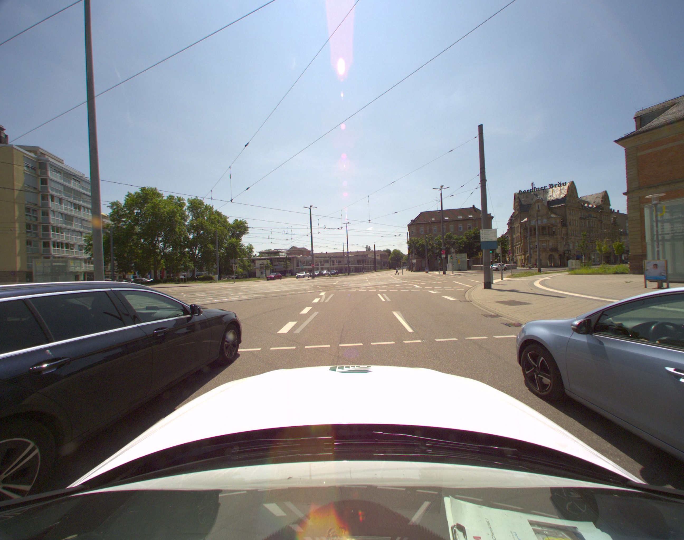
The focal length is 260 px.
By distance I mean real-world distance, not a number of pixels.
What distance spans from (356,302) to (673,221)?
16928mm

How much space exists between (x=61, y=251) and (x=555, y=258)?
384 feet

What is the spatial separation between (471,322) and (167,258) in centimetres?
7433

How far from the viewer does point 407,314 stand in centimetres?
857

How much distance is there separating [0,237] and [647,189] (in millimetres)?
79089

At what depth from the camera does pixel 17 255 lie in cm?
4017

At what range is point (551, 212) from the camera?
75.7 m

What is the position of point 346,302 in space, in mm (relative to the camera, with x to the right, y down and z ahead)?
(-12, 1560, 11843)

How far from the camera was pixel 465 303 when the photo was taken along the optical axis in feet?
35.3

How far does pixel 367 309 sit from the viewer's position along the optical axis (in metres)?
9.65

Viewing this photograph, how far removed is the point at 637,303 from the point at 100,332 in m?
4.52

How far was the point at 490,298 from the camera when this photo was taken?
11.6 meters

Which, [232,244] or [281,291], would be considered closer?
[281,291]

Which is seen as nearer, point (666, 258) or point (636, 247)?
point (666, 258)

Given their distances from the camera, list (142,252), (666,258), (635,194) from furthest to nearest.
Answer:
(142,252) > (635,194) > (666,258)

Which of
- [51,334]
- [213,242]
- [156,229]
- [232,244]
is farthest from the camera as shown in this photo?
[232,244]

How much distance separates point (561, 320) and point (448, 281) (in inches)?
865

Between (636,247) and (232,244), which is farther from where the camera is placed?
(232,244)

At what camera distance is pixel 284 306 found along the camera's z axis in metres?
11.0

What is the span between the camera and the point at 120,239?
48.3 meters

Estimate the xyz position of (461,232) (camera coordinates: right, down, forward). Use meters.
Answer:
(35.86, -11.11, 79.98)

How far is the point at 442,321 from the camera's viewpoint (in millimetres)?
7483

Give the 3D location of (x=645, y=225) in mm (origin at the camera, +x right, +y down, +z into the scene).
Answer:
(16421, -2338, 14069)
